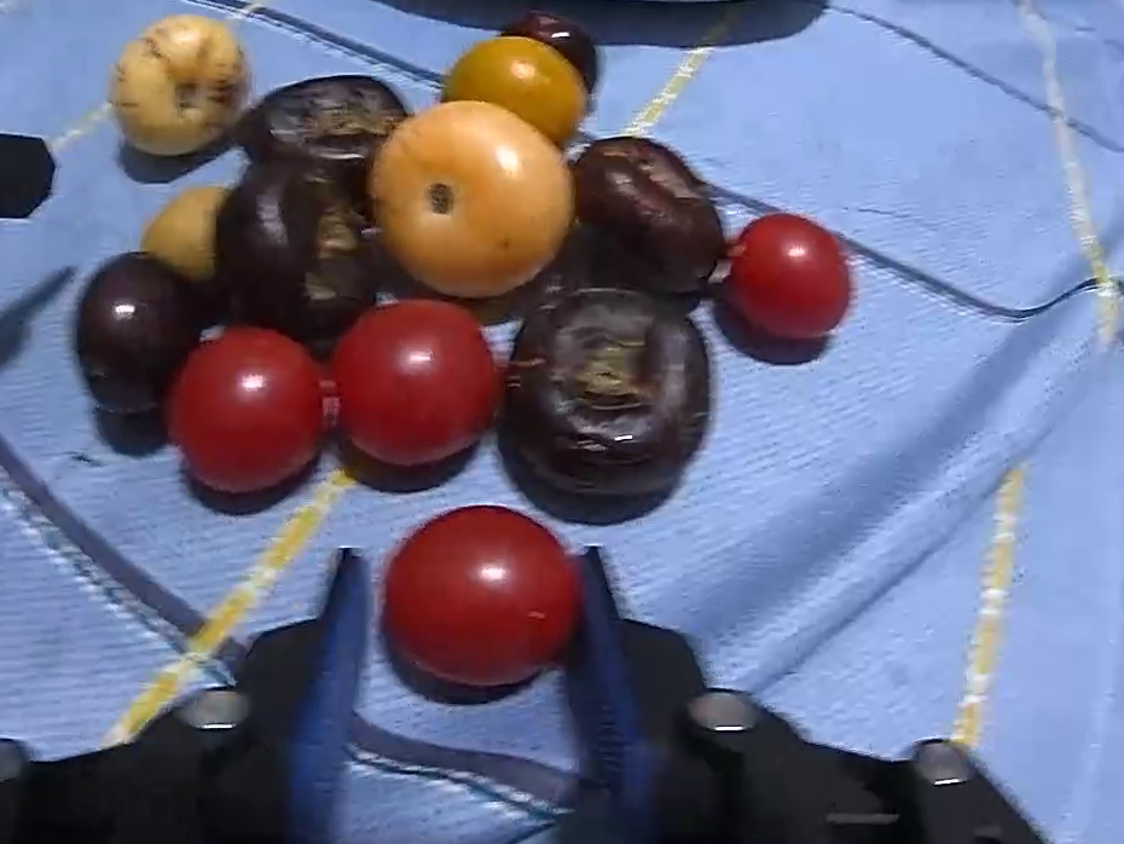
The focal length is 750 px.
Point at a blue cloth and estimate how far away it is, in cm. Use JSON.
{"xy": [1069, 510], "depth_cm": 13.7}
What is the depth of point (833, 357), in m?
0.163
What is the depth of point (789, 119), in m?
0.220
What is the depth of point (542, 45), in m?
0.179
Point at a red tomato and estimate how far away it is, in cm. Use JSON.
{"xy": [484, 593], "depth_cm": 10.6}
